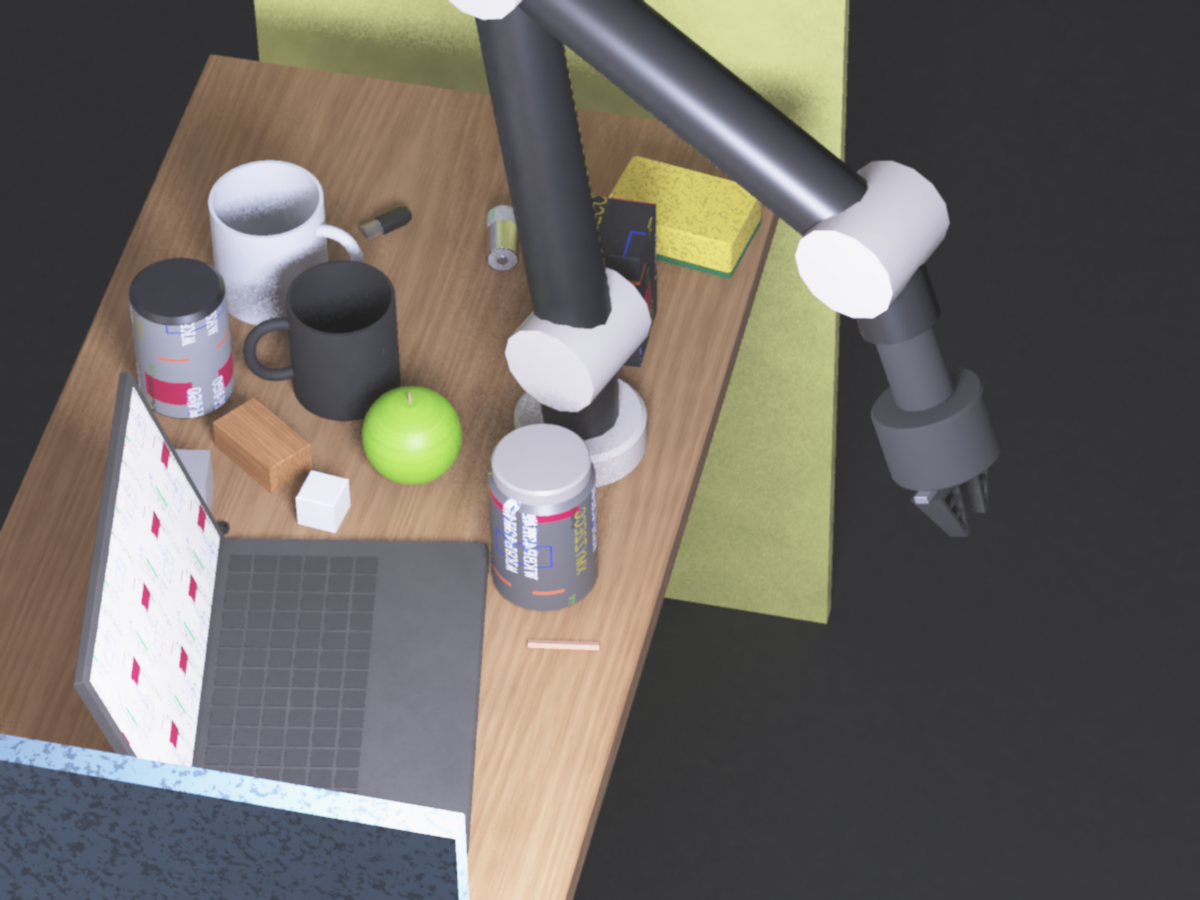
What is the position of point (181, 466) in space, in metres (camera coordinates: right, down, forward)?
(-0.311, 0.012, 3.562)

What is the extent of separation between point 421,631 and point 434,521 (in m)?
0.124

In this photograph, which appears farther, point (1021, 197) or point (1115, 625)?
point (1021, 197)

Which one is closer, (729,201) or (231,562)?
(231,562)

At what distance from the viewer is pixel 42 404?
4806mm

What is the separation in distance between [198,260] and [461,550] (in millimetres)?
313

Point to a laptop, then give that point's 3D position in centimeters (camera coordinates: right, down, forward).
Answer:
(276, 640), at (-23.9, 14.1, 354.6)

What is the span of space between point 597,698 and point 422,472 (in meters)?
0.242

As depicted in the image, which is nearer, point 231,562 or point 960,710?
point 231,562

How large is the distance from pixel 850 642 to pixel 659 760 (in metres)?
0.234

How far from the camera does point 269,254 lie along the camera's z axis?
12.272ft

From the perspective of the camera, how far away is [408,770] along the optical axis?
3.458 metres

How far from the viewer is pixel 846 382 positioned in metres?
4.812

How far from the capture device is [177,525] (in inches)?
138.84

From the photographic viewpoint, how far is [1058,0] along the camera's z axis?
5216mm

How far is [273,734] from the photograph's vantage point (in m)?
3.482

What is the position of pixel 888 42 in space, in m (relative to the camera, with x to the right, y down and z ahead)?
(0.311, -0.439, 5.171)

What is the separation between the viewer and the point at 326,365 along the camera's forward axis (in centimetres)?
368.0
